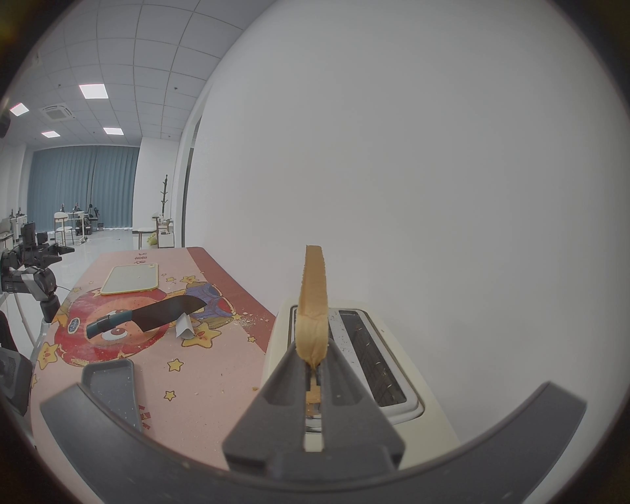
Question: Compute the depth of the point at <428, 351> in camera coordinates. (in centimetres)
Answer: about 19.1 cm

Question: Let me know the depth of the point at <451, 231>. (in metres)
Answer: about 0.174 m

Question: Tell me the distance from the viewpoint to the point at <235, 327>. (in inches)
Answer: about 14.0 in

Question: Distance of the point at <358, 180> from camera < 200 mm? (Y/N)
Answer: N

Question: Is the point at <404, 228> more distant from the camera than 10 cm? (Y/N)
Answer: Y

